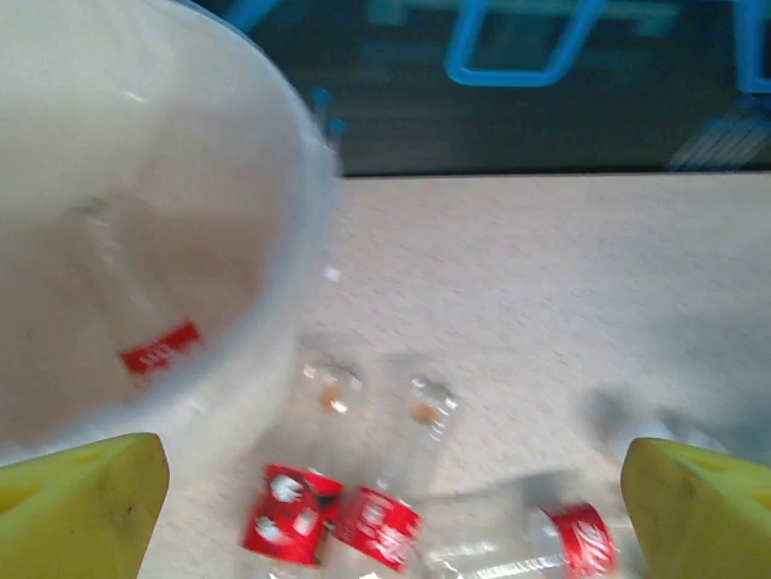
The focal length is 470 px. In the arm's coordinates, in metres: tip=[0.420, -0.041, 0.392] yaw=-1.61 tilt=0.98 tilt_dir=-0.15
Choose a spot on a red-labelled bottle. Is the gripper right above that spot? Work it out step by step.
Red-labelled bottle: pixel (146, 345)
Spot straight below the gripper: (328, 522)
Error right in the picture ≈ -0.152 m
Error up in the picture ≈ 0.119 m
Picture right, in the arm's axes = (cos(yaw), sin(yaw)) = (cos(-1.61), sin(-1.61)) = (-0.039, -0.999)
Picture up, in the arm's axes = (-sin(yaw), cos(yaw)) = (0.999, -0.039)
Move = error right × picture right + error up × picture up = -0.152 × (-0.039, -0.999) + 0.119 × (0.999, -0.039) = (0.125, 0.147) m
Target = tip + move = (0.420, -0.041) + (0.125, 0.147) = (0.545, 0.106) m
Length of the move = √(0.125² + 0.147²) = 0.193 m
Lined up (within 0.02 m)? 0.193 ≥ 0.02, so no
